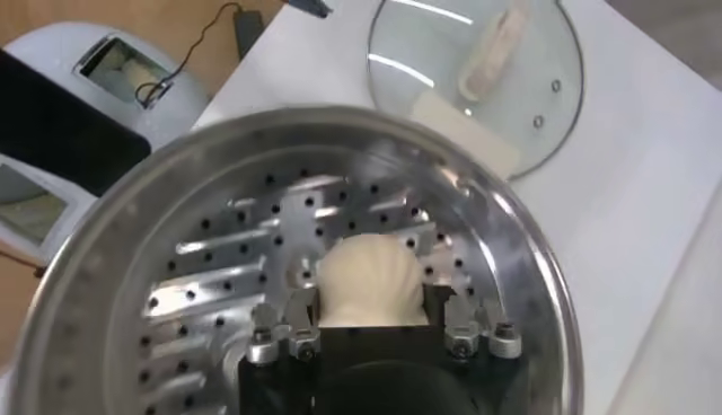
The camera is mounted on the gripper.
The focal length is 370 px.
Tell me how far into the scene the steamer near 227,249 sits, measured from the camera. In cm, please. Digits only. 26.1
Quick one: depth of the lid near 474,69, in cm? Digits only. 40.7
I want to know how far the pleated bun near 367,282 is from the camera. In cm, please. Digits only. 22.0
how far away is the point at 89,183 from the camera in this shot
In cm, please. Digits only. 82.8
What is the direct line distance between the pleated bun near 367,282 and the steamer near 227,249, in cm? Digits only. 10.7
